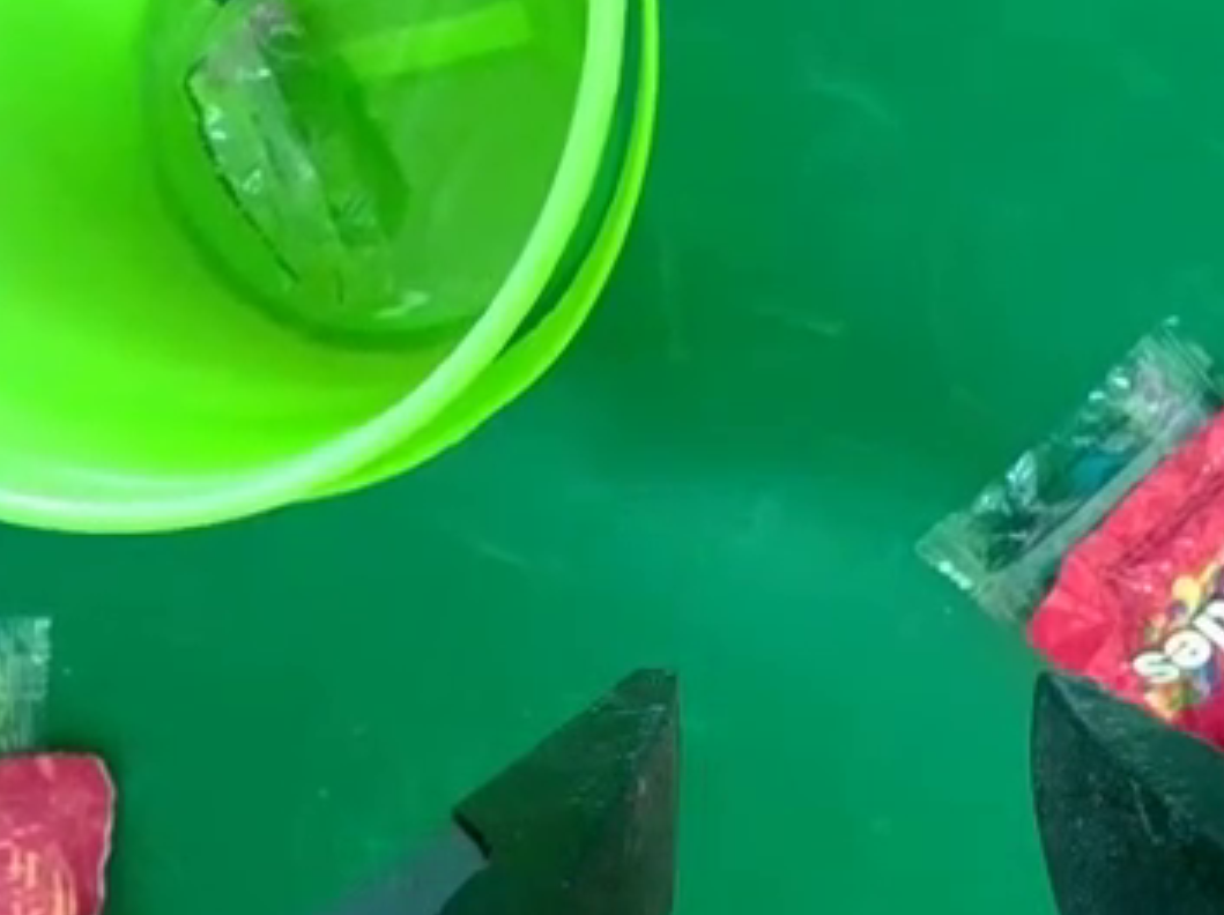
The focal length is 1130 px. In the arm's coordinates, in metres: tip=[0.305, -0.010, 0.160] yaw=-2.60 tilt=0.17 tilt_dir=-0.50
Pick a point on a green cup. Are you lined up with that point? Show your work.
Green cup: at (268, 209)
Going straight down, the gripper lands at: (881, 475)
Offset right in the picture: about -0.132 m
Offset up in the picture: about 0.060 m
Picture right, in the arm's axes = (cos(yaw), sin(yaw)) = (cos(-2.60), sin(-2.60)) = (-0.857, -0.516)
Picture up, in the arm's axes = (-sin(yaw), cos(yaw)) = (0.516, -0.857)
Move = offset right * picture right + offset up * picture up = -0.132 * (-0.857, -0.516) + 0.060 * (0.516, -0.857) = (0.144, 0.017) m
Goal = tip + move = (0.305, -0.010) + (0.144, 0.017) = (0.449, 0.007) m
Distance to move = sqrt(0.144^2 + 0.017^2) = 0.145 m
Lined up (within 0.02 m)? 0.145 >= 0.02, so no
